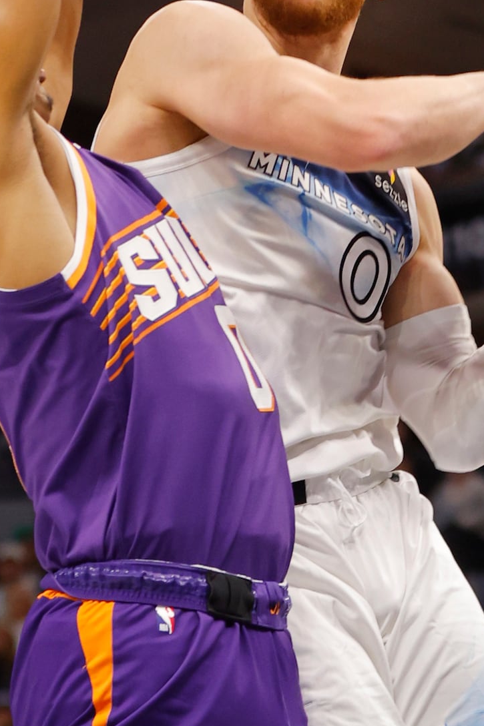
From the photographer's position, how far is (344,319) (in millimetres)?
3340

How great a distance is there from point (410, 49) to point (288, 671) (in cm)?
1424

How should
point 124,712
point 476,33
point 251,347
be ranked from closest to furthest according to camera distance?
point 124,712
point 251,347
point 476,33

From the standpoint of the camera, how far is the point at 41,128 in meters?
2.88

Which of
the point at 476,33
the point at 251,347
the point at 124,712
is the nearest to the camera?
the point at 124,712

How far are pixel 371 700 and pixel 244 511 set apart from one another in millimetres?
458

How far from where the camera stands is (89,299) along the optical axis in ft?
9.17

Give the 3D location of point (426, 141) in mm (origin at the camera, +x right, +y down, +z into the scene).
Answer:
(277, -331, 2952)

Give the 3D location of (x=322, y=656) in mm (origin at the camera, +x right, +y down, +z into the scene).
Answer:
(126, 460, 3135)

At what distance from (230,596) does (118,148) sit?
0.90m

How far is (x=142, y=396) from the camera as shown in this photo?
2.80m

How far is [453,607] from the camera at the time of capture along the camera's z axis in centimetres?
332

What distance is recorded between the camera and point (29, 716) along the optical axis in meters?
2.89

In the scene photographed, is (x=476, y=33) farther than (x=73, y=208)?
Yes

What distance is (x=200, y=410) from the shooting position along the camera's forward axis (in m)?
2.84

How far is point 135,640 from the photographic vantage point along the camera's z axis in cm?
278

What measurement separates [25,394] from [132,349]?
17 cm

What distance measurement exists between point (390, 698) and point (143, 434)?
2.32ft

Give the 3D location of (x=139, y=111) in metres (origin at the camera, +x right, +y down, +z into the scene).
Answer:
(-0.17, -0.43, 3.34)

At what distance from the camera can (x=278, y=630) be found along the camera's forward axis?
9.67 feet

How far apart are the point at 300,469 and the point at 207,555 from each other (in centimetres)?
47

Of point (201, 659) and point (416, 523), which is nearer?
point (201, 659)

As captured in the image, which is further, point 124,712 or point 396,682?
point 396,682
